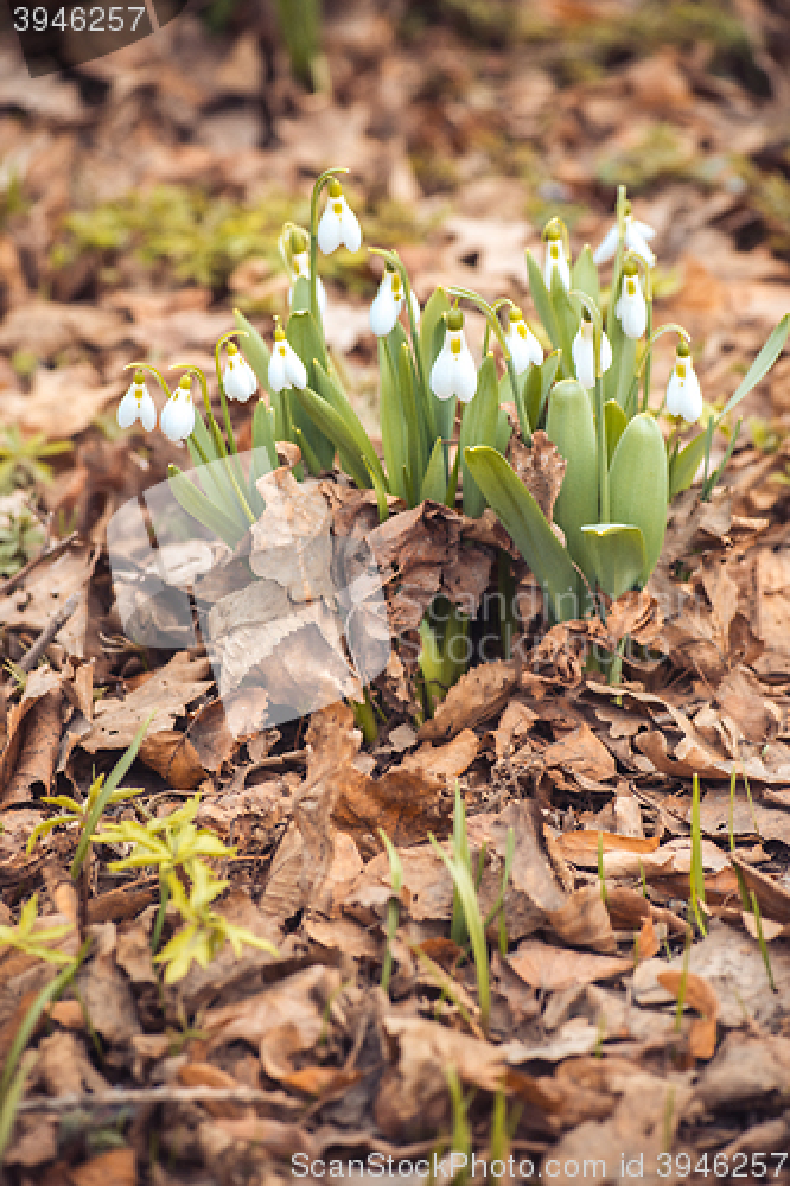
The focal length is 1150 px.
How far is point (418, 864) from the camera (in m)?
0.358
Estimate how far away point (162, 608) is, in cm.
45.1
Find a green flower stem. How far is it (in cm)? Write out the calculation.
Location: (411, 333)
Edge pixels: (390, 252), (435, 440)
Size in the image = √((435 − 390)² + (440 − 252)²) = 193 px
Real size ≈ 6.3 cm
Depth = focal length × real size ÷ size in the image = 1150 × 6.3 ÷ 193 = 37.5 cm
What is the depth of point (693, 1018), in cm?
32.3
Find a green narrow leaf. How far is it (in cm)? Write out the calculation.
Location: (577, 466)
Edge pixels: (568, 380), (589, 579)
Size in the image = √((589 − 568)² + (579 − 380)²) = 200 px
Real size ≈ 6.8 cm
Depth = focal length × real size ÷ size in the image = 1150 × 6.8 ÷ 200 = 39.1 cm
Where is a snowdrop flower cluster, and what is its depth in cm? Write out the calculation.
Location: (454, 364)
Edge pixels: (454, 309), (461, 402)
Size in the image = √((461 − 454)² + (402 − 309)²) = 93 px
Real size ≈ 2.9 cm
Depth = focal length × real size ÷ size in the image = 1150 × 2.9 ÷ 93 = 35.9 cm
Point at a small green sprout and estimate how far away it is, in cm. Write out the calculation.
Location: (202, 926)
Edge pixels: (200, 862), (202, 966)
Size in the image = √((202 − 200)² + (966 − 862)²) = 104 px
Real size ≈ 2.8 cm
Depth = focal length × real size ÷ size in the image = 1150 × 2.8 ÷ 104 = 31.0 cm
